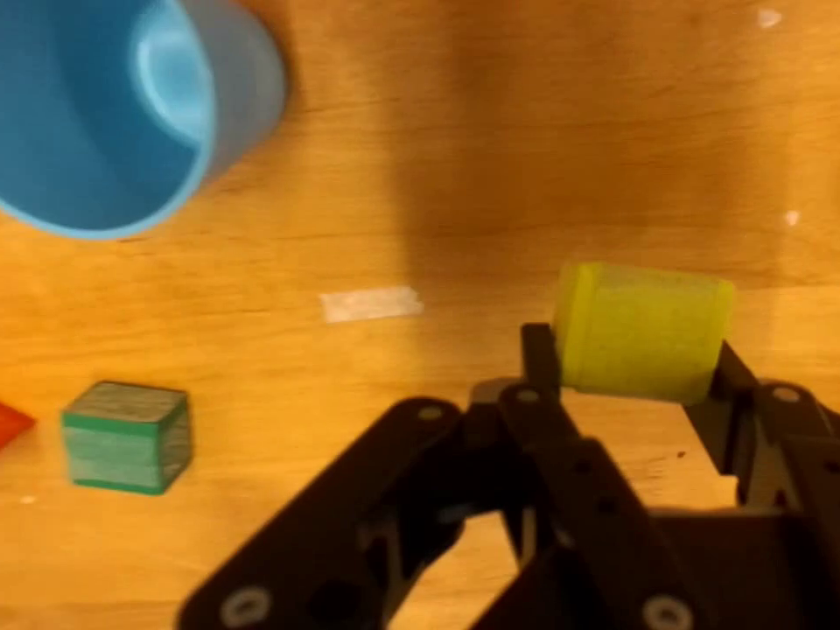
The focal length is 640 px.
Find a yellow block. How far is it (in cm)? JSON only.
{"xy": [648, 337], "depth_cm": 14.3}
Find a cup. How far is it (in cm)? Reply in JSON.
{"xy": [97, 123], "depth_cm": 22.9}
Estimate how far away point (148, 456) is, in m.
0.288
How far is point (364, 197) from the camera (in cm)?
26.5
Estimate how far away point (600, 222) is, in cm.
26.4
